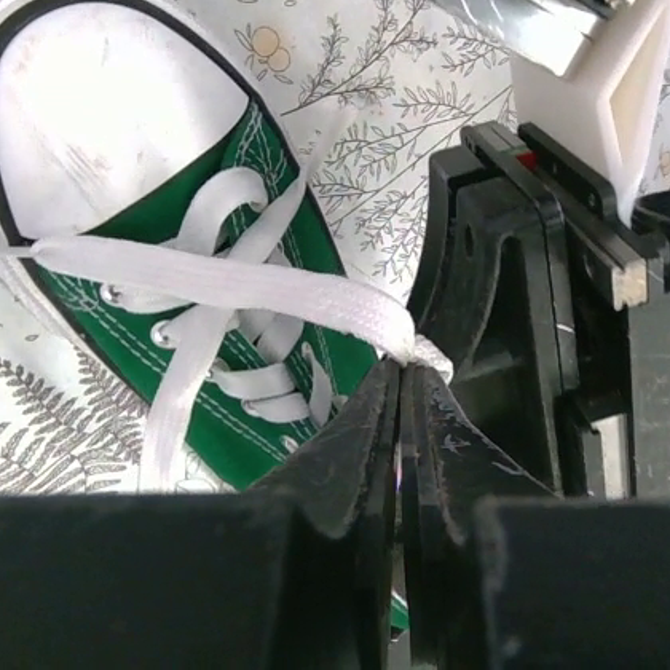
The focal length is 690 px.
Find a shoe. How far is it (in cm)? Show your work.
Position in the image: (139, 208)
Edges: (17, 295), (280, 131)
Size in pixels = sqrt((280 - 17)^2 + (295 - 131)^2) = 310 px
Actual size: about 8.7 cm
Depth = focal length * actual size / size in pixels = 690 * 8.7 / 310 = 19.4 cm
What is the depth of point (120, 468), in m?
0.240
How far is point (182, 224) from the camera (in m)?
0.186
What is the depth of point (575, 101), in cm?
14.1
